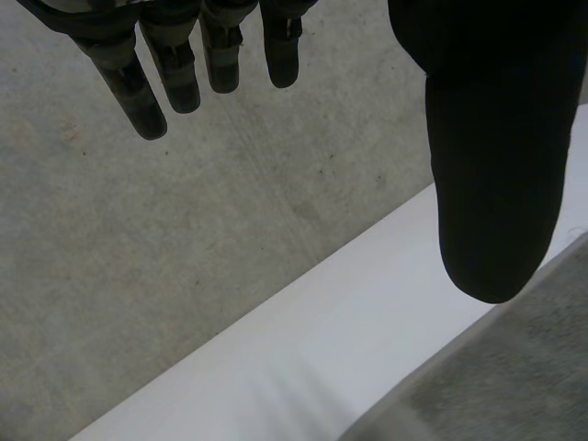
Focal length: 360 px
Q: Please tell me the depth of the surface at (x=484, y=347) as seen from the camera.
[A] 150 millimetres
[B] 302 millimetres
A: [B] 302 millimetres
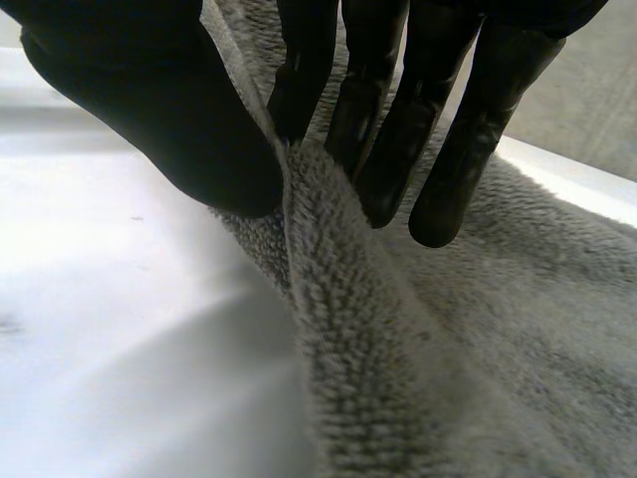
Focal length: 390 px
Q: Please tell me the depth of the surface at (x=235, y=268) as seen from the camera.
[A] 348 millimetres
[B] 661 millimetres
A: [A] 348 millimetres
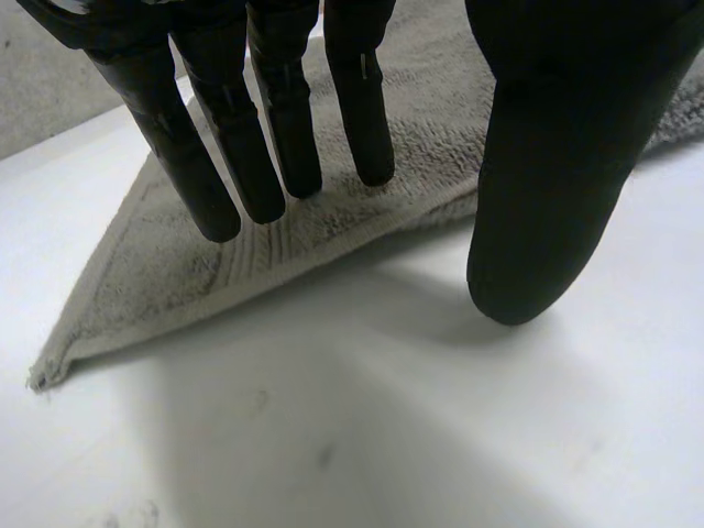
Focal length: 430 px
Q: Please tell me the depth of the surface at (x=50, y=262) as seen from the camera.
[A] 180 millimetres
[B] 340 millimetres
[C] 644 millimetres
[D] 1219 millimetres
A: [B] 340 millimetres
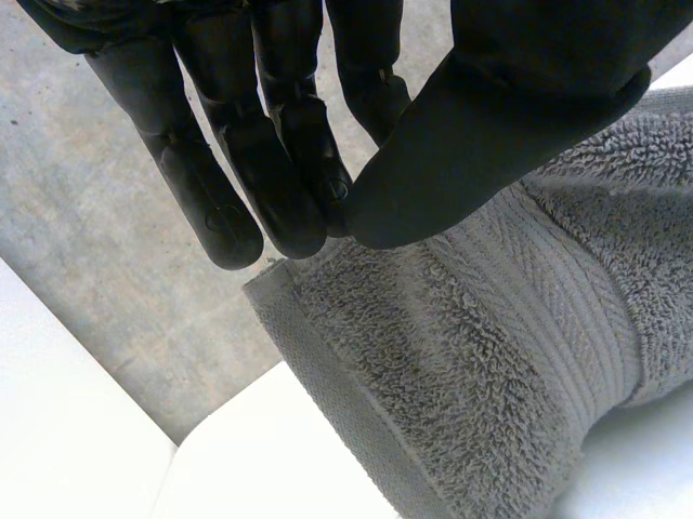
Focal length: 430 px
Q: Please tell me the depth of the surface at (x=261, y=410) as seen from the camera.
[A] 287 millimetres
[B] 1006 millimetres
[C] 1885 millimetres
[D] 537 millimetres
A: [D] 537 millimetres
